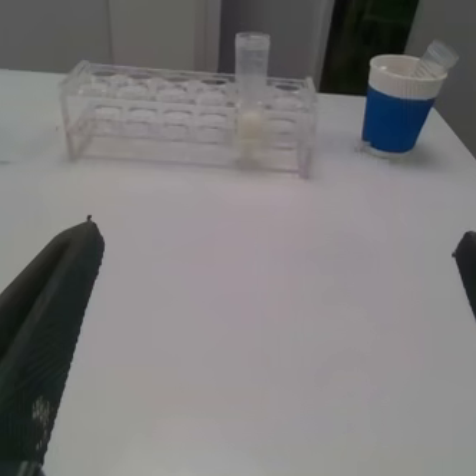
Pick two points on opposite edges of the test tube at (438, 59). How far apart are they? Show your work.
True size ≈ 3.6 cm
Endpoints: (426, 77), (448, 46)
Size in pixels = √((448 − 426)² + (77 − 46)²) = 38 px
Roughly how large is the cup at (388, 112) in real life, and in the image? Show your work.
True size ≈ 10.6 cm
Endpoints: (371, 150), (414, 56)
Size in pixels = √((414 − 371)² + (150 − 56)²) = 103 px
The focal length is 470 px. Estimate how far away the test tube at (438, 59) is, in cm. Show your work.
Distance from the camera = focal length × true size ÷ size in pixels = 470 × 3.6 ÷ 38 = 44.5 cm
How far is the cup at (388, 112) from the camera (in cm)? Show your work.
Distance from the camera = focal length × true size ÷ size in pixels = 470 × 10.6 ÷ 103 = 48.4 cm
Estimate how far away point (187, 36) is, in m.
1.040
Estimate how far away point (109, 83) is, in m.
0.448
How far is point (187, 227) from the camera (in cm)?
38.3
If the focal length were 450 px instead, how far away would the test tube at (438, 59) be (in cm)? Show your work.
Distance from the camera = focal length × true size ÷ size in pixels = 450 × 3.6 ÷ 38 = 42.6 cm
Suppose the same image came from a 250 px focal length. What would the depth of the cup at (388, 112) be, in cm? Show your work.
Distance from the camera = focal length × true size ÷ size in pixels = 250 × 10.6 ÷ 103 = 25.7 cm
